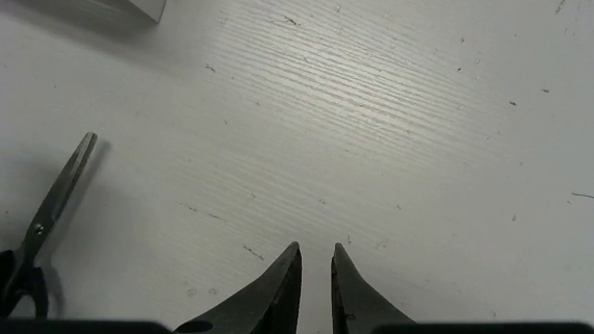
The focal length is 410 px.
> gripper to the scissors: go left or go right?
Left.
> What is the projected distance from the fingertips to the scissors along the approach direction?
~5.0cm.
